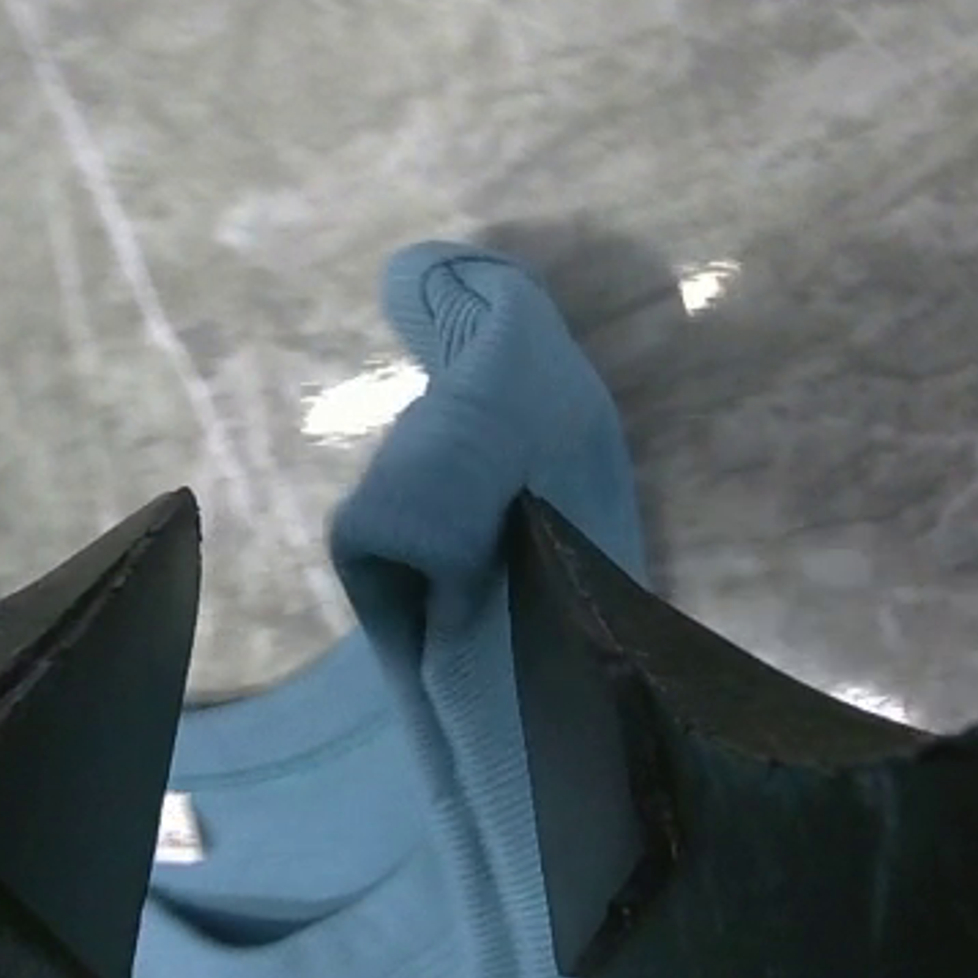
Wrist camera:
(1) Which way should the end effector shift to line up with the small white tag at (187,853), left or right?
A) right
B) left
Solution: B
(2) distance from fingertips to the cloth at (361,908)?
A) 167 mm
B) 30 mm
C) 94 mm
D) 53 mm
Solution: C
